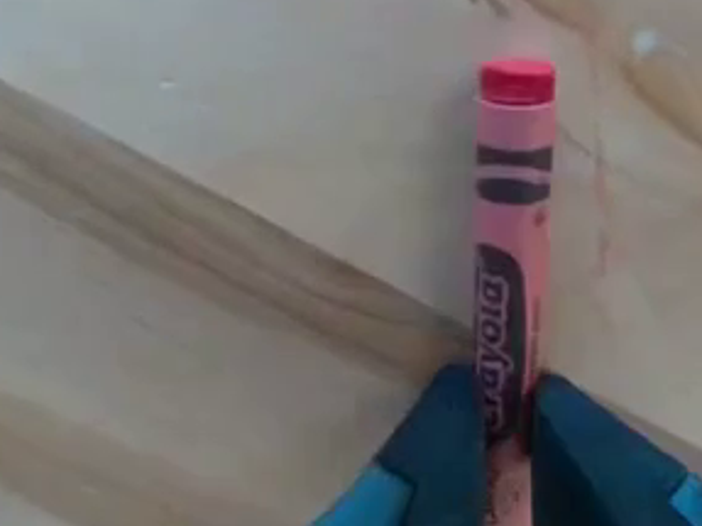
is the single red crayon seen at x=512, y=267 closer than 100 mm to the camera
(A) No
(B) Yes
-> (B) Yes
Tell me how far into the scene point x=265, y=59 sits, measured from the camera.
(A) 71 mm
(B) 46 mm
-> (A) 71 mm
What distance is point x=133, y=245 from the camera at?
(A) 49 mm
(B) 85 mm
-> (B) 85 mm
How far away from the viewer does point x=576, y=37 sit?
(A) 230 mm
(B) 125 mm
(C) 68 mm
(D) 424 mm
-> (C) 68 mm
depth from camera for point x=473, y=331
(A) 81 mm
(B) 54 mm
-> (A) 81 mm
